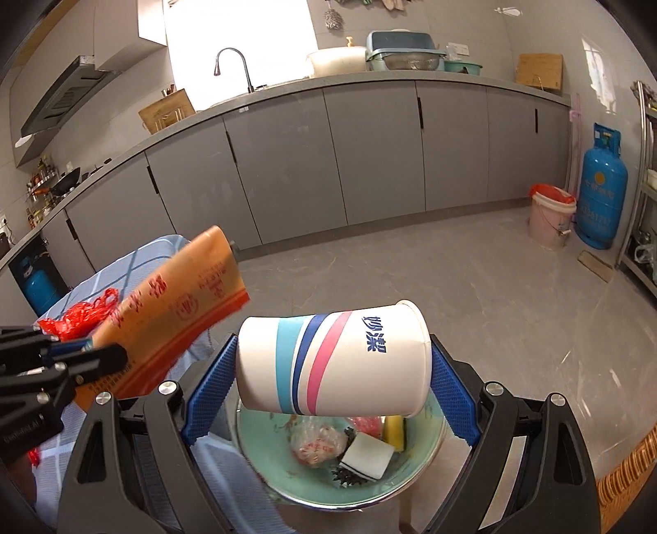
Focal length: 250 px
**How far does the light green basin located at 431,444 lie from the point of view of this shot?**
18.1 centimeters or so.

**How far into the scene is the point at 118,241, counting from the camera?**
107.3 centimeters from the camera.

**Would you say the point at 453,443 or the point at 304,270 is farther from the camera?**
The point at 304,270 is the more distant one.

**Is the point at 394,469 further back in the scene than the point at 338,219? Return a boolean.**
False

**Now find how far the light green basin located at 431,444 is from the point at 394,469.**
11.7 centimeters or so.

